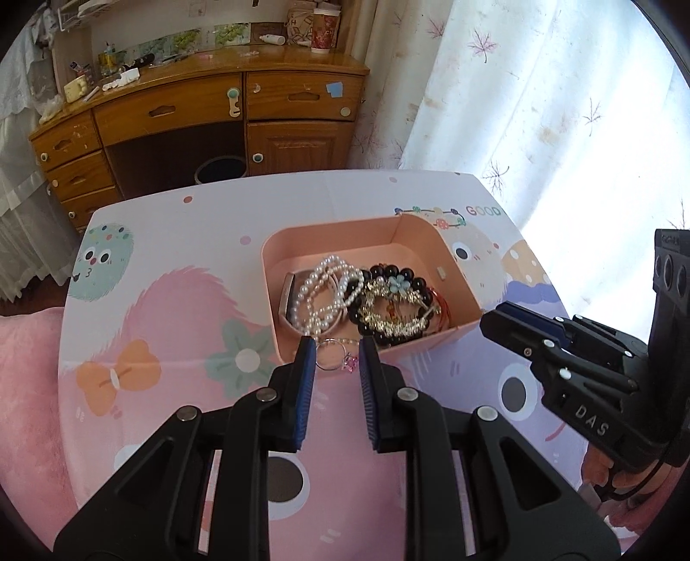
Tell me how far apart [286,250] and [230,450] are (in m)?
0.22

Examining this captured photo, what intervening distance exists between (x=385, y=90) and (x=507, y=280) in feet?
1.83

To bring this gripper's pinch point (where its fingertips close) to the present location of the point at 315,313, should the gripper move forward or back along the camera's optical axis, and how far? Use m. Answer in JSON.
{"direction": "forward", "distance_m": 0.086}

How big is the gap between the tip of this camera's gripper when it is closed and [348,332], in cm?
10.7

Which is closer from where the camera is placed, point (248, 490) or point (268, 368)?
point (248, 490)

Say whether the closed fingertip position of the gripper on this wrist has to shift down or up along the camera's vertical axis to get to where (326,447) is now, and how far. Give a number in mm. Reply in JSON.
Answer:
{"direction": "down", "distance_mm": 106}

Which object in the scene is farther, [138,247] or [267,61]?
[267,61]

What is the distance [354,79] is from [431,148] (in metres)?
0.36

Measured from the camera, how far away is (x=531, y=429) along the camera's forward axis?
19.6 cm

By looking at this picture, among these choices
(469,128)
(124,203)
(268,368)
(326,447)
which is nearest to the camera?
(326,447)

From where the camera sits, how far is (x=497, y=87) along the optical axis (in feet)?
1.10

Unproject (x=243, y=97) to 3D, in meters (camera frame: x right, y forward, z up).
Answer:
(-0.268, 0.597, 0.490)

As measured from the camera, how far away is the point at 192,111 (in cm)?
56.9

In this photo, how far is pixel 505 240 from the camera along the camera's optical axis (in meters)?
0.36

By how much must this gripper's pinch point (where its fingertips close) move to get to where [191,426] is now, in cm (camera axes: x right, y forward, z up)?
(-3.8, -7.8, -0.6)

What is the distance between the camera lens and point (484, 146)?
413 millimetres

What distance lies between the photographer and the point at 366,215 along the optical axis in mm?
328

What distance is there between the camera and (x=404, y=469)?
17.3 centimetres

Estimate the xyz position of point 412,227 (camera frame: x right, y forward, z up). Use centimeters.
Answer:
(8.0, 27.8, 4.8)

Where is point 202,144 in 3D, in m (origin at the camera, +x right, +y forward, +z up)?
(-0.524, 0.845, 0.492)

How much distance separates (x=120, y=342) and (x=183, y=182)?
3.648 ft

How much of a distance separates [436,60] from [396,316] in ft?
1.50

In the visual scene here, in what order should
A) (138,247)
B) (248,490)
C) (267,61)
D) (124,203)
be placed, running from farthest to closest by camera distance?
(267,61) → (124,203) → (138,247) → (248,490)

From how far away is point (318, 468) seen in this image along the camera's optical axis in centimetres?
16.7

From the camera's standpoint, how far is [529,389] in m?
0.22

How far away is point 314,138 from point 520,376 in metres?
0.81

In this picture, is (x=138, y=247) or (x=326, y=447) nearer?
(x=326, y=447)
